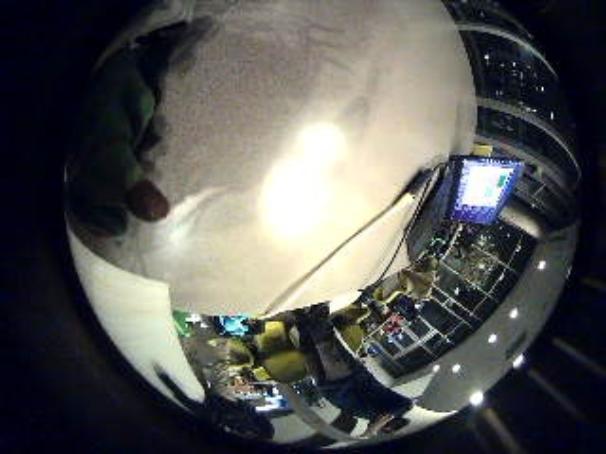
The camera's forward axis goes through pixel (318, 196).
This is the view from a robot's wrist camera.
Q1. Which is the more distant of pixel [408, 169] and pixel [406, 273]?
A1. pixel [406, 273]

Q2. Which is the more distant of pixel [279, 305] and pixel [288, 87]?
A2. pixel [279, 305]

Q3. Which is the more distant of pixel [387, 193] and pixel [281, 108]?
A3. pixel [387, 193]

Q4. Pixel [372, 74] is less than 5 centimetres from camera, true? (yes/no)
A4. No

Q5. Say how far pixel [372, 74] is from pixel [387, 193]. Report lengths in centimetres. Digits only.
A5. 13.6

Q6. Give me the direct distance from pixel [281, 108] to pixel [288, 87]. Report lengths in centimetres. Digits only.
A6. 1.4

